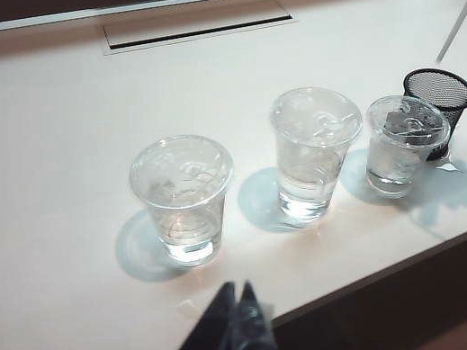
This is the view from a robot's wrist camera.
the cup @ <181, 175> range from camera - 38.6 cm
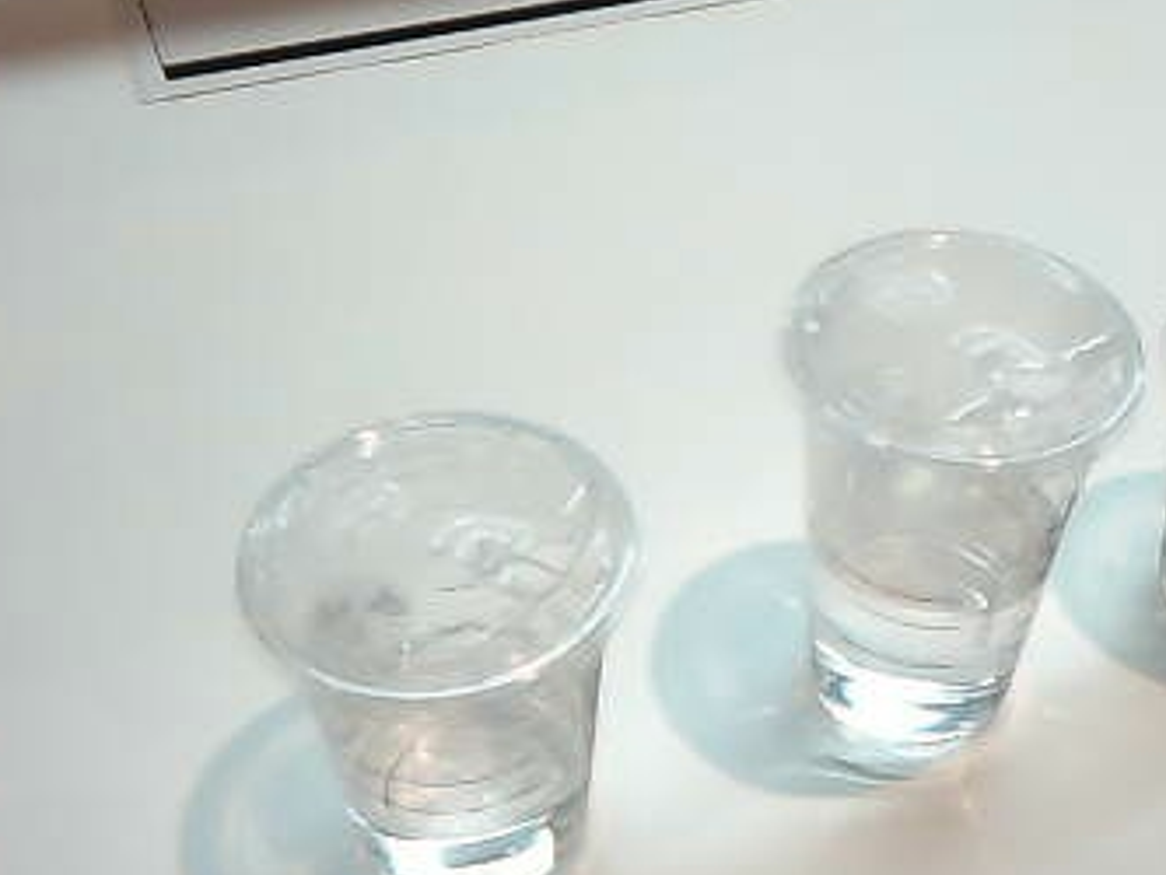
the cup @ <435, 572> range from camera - 38.6 cm
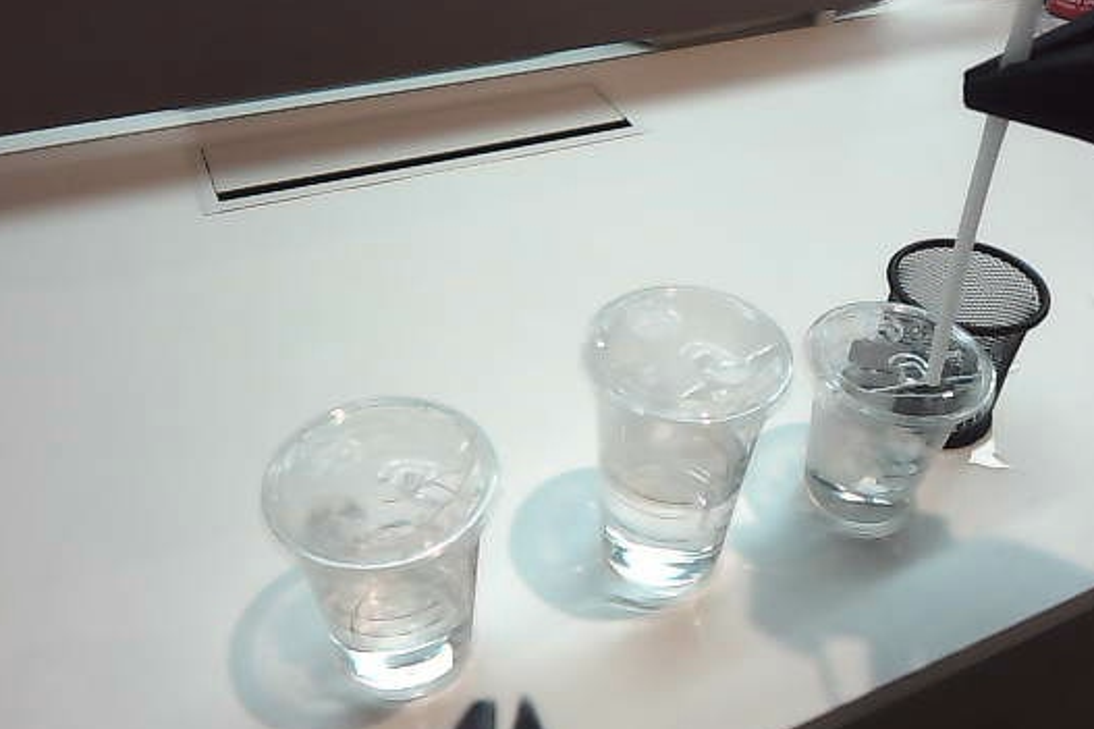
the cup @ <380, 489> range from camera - 38.8 cm
